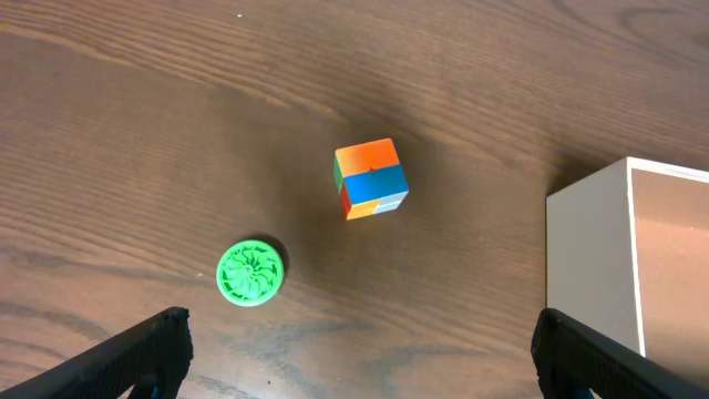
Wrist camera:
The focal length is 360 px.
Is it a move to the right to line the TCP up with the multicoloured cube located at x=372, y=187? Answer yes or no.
Yes.
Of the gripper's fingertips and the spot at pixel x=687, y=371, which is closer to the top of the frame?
The gripper's fingertips.
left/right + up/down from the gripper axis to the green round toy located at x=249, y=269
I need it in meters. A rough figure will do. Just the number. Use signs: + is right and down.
(-0.08, 0.10)
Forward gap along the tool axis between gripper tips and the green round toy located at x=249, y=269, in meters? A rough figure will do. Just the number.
0.16
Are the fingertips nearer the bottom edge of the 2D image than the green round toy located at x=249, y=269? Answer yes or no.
Yes.
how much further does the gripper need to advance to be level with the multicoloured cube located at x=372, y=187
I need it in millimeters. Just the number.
192
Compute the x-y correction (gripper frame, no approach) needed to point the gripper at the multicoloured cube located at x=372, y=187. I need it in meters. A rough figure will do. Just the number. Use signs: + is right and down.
(0.01, 0.05)
